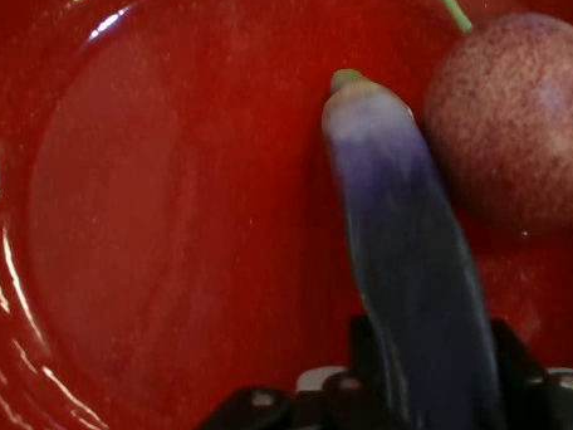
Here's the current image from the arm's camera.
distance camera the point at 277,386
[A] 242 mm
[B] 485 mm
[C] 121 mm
[A]
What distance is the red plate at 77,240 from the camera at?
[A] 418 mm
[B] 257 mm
[B]
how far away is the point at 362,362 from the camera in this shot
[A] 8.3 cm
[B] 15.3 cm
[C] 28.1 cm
[B]
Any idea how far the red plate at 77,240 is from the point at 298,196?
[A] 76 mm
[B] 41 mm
[A]
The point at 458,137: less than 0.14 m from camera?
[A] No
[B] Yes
[A]
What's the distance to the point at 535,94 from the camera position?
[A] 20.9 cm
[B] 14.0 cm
[A]
